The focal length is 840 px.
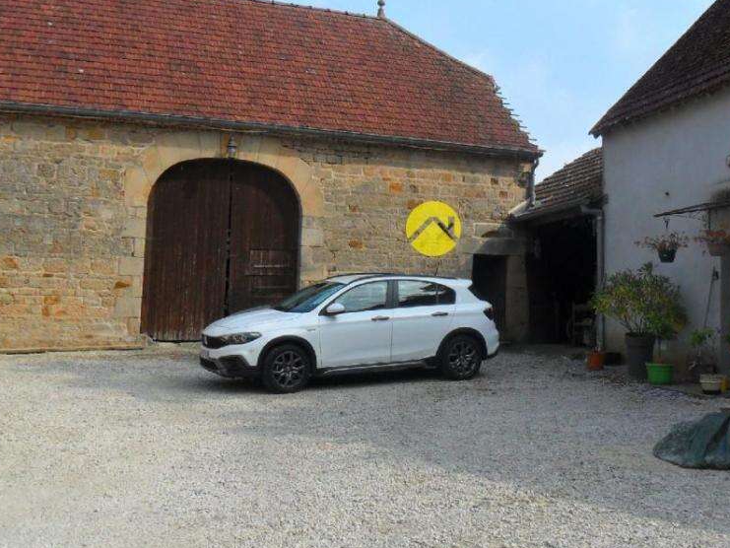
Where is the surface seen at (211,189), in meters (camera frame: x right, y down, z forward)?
(-2.69, -1.49, 14.98)

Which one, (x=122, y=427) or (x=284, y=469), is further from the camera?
(x=122, y=427)

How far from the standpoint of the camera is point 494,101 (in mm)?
17183

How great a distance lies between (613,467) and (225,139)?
33.2 feet

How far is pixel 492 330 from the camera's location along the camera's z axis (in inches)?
450

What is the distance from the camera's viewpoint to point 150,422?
330 inches

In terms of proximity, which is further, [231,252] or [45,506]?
[231,252]

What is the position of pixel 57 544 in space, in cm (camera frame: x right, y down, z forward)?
(-166, 146, 480)

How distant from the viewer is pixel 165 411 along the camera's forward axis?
355 inches

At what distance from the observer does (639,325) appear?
463 inches

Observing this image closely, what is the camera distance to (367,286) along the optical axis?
35.8 ft

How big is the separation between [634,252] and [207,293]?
23.9ft

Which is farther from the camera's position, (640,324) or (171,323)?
(171,323)

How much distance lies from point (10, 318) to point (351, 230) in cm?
575

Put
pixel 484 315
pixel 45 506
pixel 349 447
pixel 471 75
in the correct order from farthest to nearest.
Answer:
pixel 471 75 > pixel 484 315 > pixel 349 447 > pixel 45 506

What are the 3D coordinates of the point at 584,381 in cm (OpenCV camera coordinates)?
(296, 145, 1119)

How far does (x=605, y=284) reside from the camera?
13.5 m

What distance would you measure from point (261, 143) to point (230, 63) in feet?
6.43

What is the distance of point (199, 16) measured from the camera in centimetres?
1659

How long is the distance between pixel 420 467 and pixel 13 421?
166 inches

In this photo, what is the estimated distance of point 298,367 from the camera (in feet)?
33.8

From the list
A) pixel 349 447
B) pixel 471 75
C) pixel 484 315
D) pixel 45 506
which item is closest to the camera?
pixel 45 506

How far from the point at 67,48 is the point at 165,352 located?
18.3ft
